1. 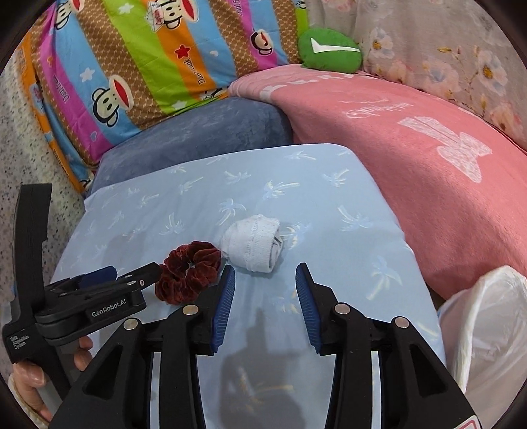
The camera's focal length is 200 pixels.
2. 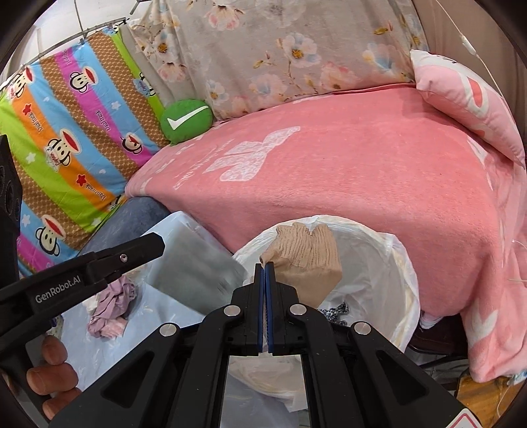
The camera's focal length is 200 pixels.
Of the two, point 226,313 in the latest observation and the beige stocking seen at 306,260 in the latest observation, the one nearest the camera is point 226,313 in the latest observation.
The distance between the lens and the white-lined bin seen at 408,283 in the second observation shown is 170 mm.
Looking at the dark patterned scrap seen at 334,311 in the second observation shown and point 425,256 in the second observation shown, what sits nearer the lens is point 425,256 in the second observation shown.
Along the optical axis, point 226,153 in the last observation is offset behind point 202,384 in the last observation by 572 mm.
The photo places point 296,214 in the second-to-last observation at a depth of 263 mm.
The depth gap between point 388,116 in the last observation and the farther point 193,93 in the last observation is 691 mm.
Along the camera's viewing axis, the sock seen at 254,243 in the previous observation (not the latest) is 195 mm out.
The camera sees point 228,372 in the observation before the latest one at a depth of 145 mm.
